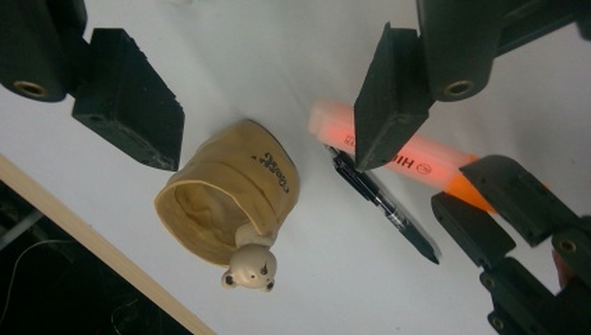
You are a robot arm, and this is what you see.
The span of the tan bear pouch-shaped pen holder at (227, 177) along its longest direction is 9.6 centimetres.
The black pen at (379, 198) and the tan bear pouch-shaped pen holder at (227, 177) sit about 12.0 centimetres from each other.
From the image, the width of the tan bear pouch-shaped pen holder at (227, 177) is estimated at 6.8 centimetres.
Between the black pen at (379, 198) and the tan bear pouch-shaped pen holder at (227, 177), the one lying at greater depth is the black pen.
